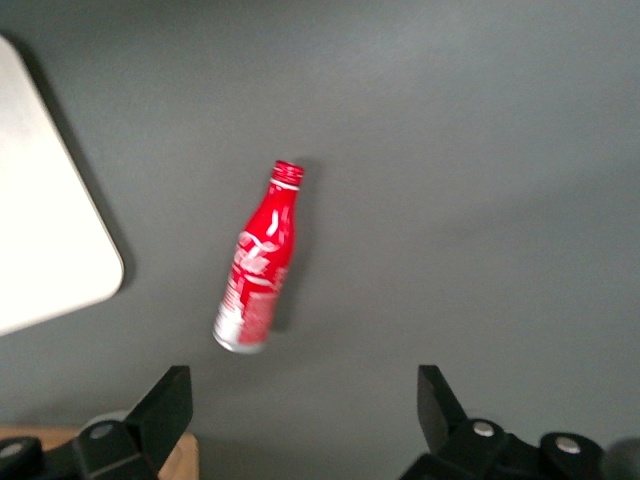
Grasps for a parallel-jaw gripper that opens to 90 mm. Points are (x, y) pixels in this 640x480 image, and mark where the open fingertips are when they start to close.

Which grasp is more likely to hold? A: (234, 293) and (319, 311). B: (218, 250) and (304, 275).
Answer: B

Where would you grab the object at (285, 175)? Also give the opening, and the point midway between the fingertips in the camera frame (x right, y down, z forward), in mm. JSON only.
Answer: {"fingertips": [[228, 247], [298, 267]], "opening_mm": 71, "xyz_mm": [-59, 17, 375]}

